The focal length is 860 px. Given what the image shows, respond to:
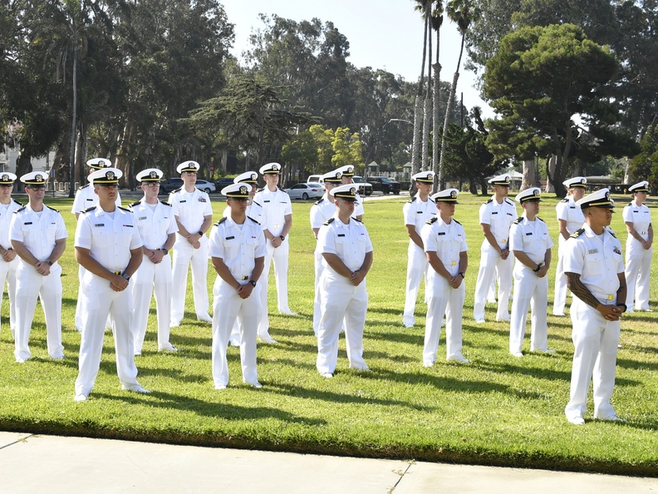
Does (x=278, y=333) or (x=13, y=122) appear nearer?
(x=278, y=333)

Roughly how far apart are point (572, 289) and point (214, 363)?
3547 millimetres

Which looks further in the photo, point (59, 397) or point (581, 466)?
point (59, 397)

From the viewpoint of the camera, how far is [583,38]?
6692 cm

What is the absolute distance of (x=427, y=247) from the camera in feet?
32.1

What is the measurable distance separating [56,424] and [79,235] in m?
1.80

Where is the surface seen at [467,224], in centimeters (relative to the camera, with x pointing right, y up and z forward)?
(615, 101, 3807)

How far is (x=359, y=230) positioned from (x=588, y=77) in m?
58.1

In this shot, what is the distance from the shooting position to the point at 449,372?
9.58 m

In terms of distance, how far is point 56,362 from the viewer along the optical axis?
32.5 ft

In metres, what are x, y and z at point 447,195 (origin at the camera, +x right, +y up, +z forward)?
(1.38, 0.61, 9.99)

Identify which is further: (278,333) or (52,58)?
(52,58)

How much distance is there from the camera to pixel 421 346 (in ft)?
36.5

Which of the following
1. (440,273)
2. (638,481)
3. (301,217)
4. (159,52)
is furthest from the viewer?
(159,52)

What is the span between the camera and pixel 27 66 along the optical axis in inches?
2535

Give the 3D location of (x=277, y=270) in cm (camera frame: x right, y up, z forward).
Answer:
(-78, -36, 1316)

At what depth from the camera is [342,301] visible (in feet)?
30.2

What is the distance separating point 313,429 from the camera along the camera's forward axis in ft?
23.0

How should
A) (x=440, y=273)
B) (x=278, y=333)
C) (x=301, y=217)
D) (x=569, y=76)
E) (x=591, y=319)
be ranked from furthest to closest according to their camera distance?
(x=569, y=76) → (x=301, y=217) → (x=278, y=333) → (x=440, y=273) → (x=591, y=319)

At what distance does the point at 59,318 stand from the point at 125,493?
15.5 ft

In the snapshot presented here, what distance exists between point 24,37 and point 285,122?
73.7 feet

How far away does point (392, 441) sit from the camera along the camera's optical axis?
22.0 ft

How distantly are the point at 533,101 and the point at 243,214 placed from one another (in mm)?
57313
